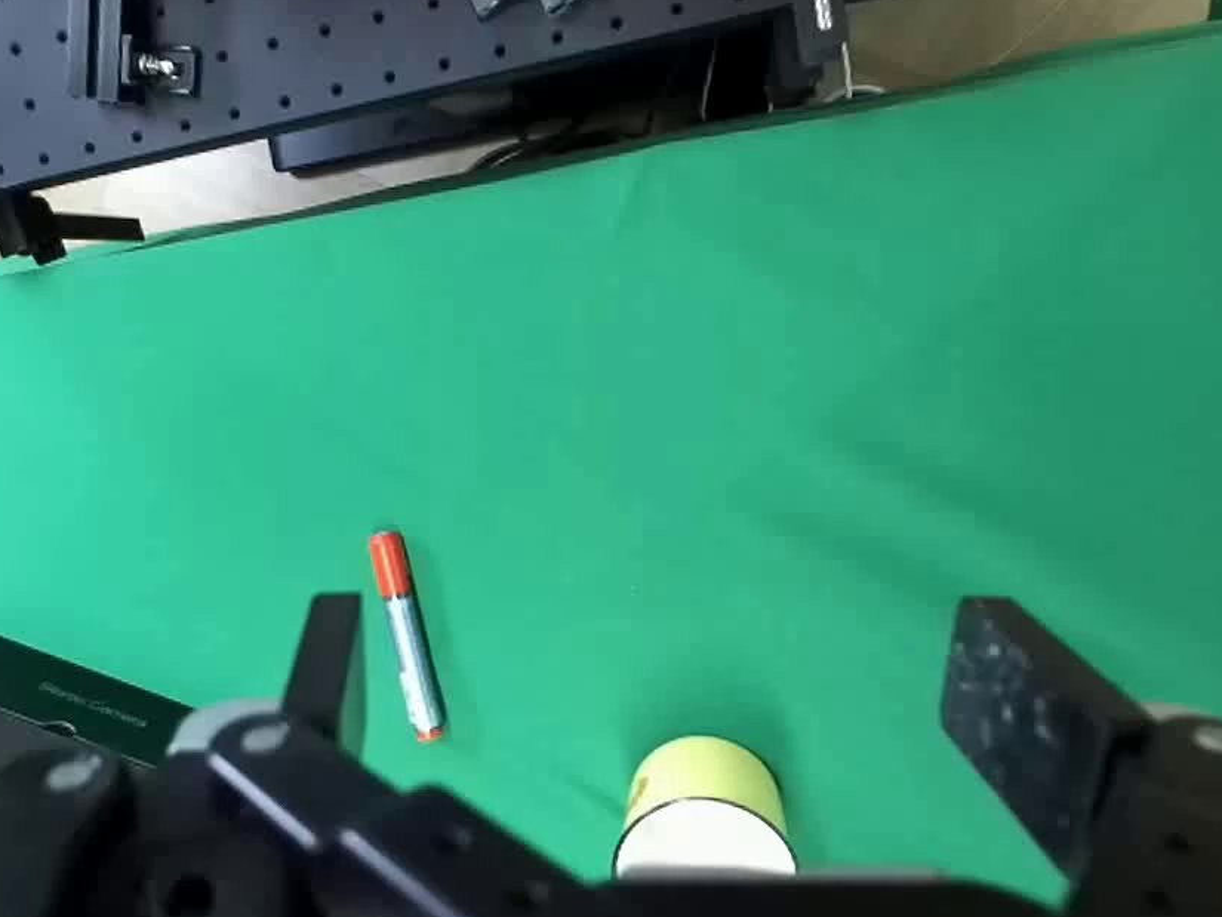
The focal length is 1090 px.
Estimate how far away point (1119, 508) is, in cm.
55.6
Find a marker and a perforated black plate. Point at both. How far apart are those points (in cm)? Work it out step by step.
Marker: pixel (384, 547), depth ≈ 63.9 cm
Perforated black plate: pixel (325, 39), depth ≈ 57.6 cm
Offset in the image plane ≈ 27.3 cm
Depth offset = 63.9 − 57.6 = 6.3 cm
Total distance = √(offset in the image plane² + depth offset²) = √(27.3² + 6.3²) = 28.0 cm
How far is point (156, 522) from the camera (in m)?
0.68
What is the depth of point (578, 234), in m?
0.58
